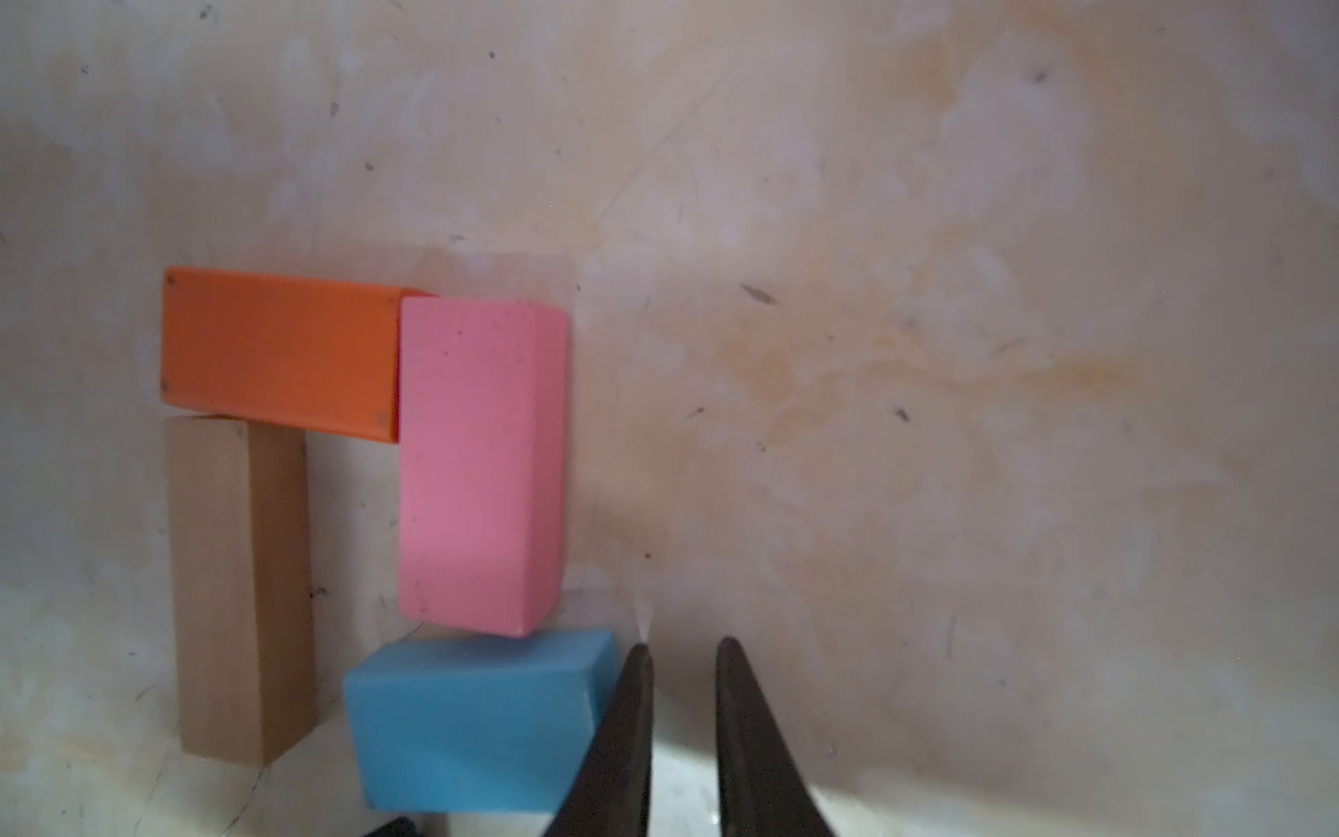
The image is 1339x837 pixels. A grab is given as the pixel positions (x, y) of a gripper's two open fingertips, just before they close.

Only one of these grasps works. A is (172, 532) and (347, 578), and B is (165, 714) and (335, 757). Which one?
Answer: A

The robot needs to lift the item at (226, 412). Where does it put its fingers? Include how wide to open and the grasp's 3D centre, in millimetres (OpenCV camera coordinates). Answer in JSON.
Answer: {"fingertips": [[267, 210], [358, 494]], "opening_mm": 66, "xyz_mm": [-84, -13, 109]}

